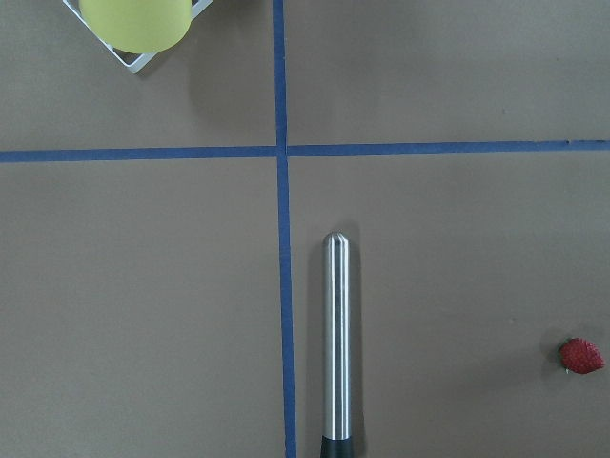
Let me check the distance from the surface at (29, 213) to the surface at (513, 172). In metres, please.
0.43 m
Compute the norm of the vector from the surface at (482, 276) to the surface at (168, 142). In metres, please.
0.30 m
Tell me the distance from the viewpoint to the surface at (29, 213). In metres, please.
0.38 m
